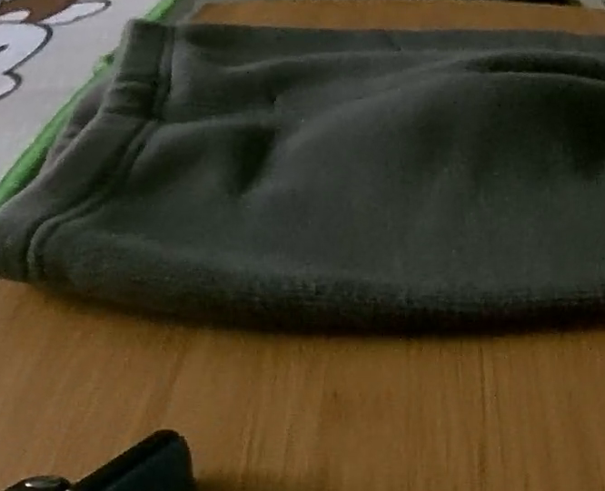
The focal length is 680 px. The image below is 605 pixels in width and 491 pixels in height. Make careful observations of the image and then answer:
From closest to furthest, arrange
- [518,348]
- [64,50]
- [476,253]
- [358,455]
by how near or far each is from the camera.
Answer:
1. [358,455]
2. [518,348]
3. [476,253]
4. [64,50]

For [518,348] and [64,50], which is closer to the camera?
[518,348]

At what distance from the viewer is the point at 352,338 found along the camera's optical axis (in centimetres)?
18.7

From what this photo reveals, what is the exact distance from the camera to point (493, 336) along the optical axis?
0.598 ft

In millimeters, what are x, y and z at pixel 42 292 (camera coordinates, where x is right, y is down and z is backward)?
(-88, 15, -216)

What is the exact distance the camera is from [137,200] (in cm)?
23.2

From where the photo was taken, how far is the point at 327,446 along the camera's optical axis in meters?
0.159

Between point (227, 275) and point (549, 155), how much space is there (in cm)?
12.4

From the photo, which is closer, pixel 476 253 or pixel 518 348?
pixel 518 348

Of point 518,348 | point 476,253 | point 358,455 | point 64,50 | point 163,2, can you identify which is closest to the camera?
point 358,455

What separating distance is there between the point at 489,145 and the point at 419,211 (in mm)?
42

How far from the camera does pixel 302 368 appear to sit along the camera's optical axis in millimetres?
181

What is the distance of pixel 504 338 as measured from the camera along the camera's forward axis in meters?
0.181

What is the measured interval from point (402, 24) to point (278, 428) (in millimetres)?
293

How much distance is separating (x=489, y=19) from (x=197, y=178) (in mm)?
243

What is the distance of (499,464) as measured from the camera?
149 millimetres

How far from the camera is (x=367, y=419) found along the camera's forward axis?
0.164m

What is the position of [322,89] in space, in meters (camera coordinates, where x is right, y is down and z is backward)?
(0.008, -0.066, -0.282)

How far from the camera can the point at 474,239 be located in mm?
207

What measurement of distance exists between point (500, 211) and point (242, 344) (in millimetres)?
94

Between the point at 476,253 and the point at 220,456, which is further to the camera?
the point at 476,253

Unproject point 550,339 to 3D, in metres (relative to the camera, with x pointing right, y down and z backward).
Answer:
(0.068, 0.026, -0.179)

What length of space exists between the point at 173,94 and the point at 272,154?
61 millimetres
